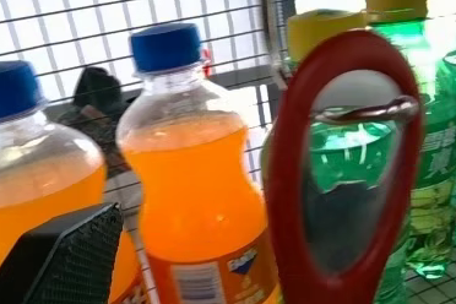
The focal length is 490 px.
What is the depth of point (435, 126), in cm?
24.7
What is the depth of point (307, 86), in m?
0.10
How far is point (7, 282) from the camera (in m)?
0.07
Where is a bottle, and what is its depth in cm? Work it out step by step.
Pixel: (237, 282)
Edges: (141, 207), (250, 180)
Size in pixels = sqrt((250 - 141)**2 + (207 - 180)**2) = 112 px
Physical size ~ 5.2 cm
Depth = focal length * physical size / size in pixels = 490 * 5.2 / 112 = 22.8 cm
